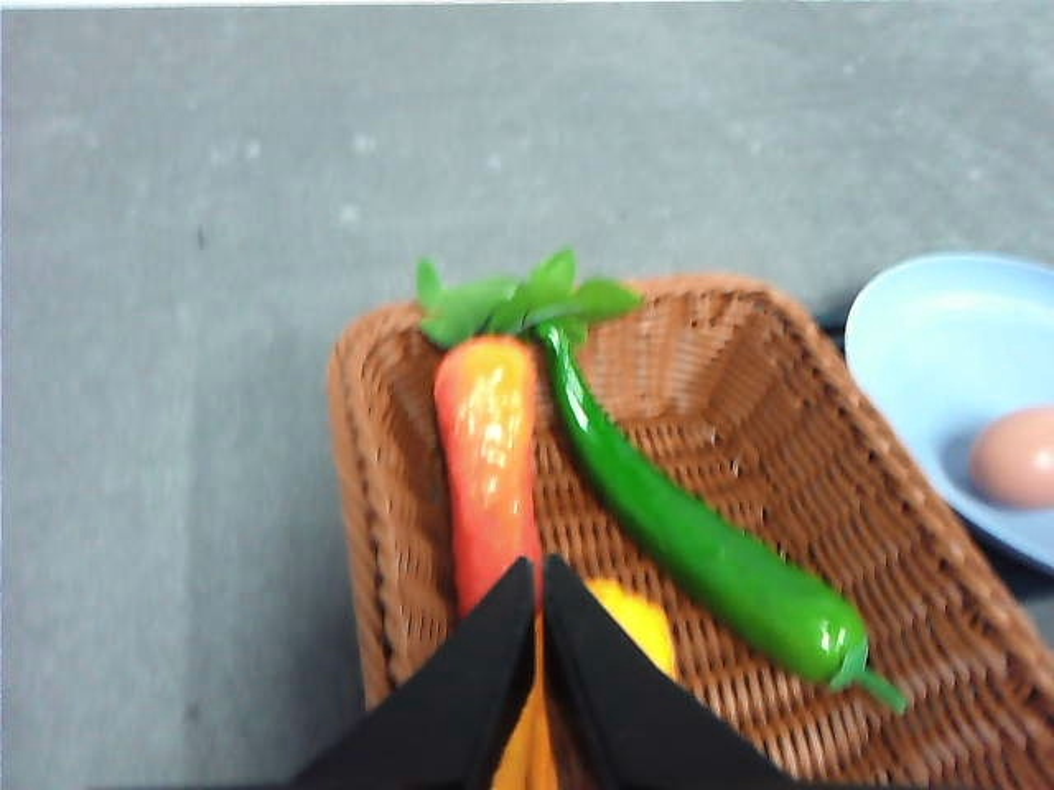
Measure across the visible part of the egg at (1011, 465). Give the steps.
True size: about 4.1 cm
Endpoints: (1011, 413), (1011, 504)
Size in the image = 504 - 413 = 91 px
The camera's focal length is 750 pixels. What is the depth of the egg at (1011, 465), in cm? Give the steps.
Depth = focal length * true size / size in the image = 750 * 4.1 / 91 = 33.8 cm
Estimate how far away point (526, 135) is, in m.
0.506
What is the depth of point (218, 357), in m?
0.351
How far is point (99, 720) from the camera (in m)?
0.245
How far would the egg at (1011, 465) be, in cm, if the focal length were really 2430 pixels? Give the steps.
Depth = focal length * true size / size in the image = 2430 * 4.1 / 91 = 109.5 cm
